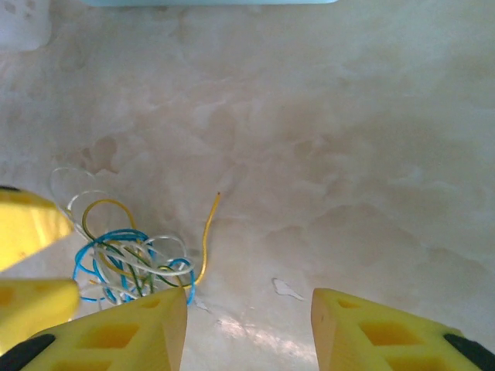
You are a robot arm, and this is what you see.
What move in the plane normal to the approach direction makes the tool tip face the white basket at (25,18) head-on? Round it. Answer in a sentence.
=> 17 cm left and 9 cm up should do it.
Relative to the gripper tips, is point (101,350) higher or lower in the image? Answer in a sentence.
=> In the image, point (101,350) appears lower than the gripper tips.
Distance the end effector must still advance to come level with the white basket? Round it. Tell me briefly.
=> 20 cm from the fingertips.
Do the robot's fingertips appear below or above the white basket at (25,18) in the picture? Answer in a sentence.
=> The robot's fingertips appear below the white basket at (25,18) in the picture.
